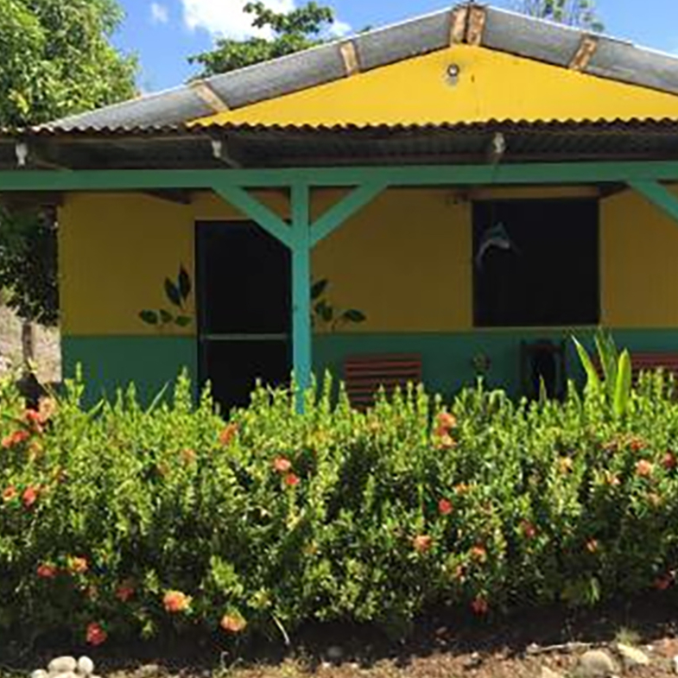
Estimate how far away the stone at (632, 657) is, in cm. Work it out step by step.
Endpoints: (615, 652), (651, 660)
True size ≈ 14.5 cm
Apparent size = √((651 - 615)² + (660 - 652)²) = 37 px
Focal length ≈ 1040 px
Distance from the camera = focal length · true size / apparent size = 1040 · 14.5 / 37 = 407.6 cm
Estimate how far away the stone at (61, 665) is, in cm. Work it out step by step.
Endpoints: (46, 669), (76, 662)
True size ≈ 11.8 cm
Apparent size = √((76 - 46)² + (669 - 662)²) = 31 px
Distance from the camera = focal length · true size / apparent size = 1040 · 11.8 / 31 = 395.9 cm
